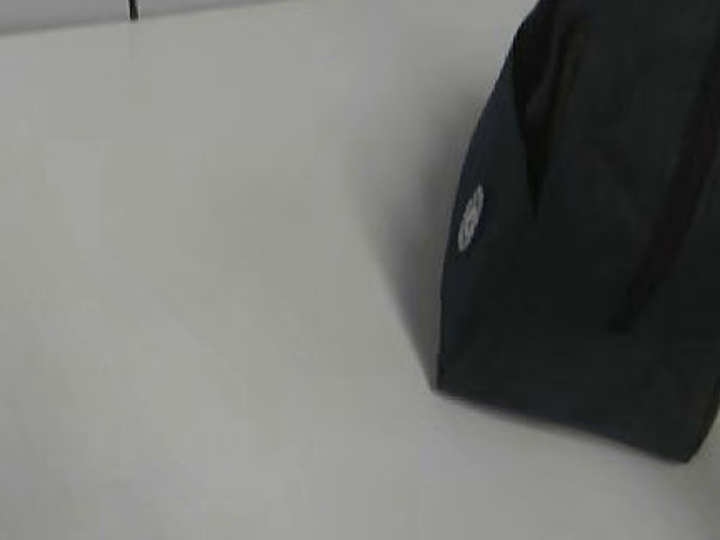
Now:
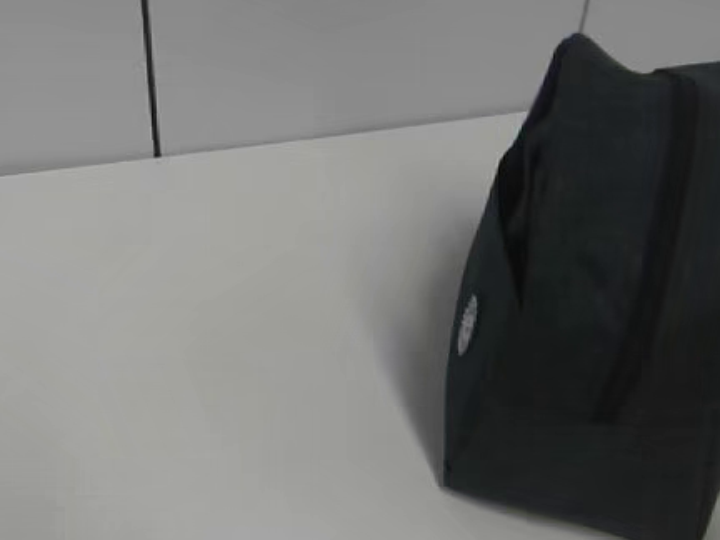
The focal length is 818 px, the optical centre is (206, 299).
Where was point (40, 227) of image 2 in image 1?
[7, 100]
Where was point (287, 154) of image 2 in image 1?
[277, 15]
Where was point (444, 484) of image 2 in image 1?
[436, 386]
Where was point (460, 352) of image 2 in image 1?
[461, 248]
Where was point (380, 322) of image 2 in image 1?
[375, 209]
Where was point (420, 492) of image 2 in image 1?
[412, 396]
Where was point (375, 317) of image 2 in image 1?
[369, 204]
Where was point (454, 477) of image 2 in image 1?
[447, 379]
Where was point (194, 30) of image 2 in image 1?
out of view
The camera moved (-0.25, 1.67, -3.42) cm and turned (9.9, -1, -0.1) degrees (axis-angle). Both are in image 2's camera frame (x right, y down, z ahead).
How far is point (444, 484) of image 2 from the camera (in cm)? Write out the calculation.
Same point in image 1: (436, 386)
Lens distortion: small
Without the rotation = (436, 386) rotated by (-9.9, 1, 0.1) degrees = (459, 534)
Parallax in y = 534 - 484 = 50 px
Pixels from centre = 534 - 299 = 235 px
Depth = (focal length · move down - pixels from centre · move ahead) / parallax = (818 · 1.67 - 235 · (-3.42)) / 50 = (1366.06 - (-803.7)) / 50 = 2169.76 / 50 = 43.4 cm
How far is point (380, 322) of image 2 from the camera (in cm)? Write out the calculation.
Same point in image 1: (375, 209)
Lens distortion: small
Without the rotation = (375, 209) rotated by (-9.9, 1, 0.1) degrees = (389, 351)
Parallax in y = 351 - 322 = 29 px
Pixels from centre = 351 - 299 = 52 px
Depth = (focal length · move down - pixels from centre · move ahead) / parallax = (818 · 1.67 - 52 · (-3.42)) / 29 = (1366.06 - (-177.84)) / 29 = 1543.9 / 29 = 53.2 cm
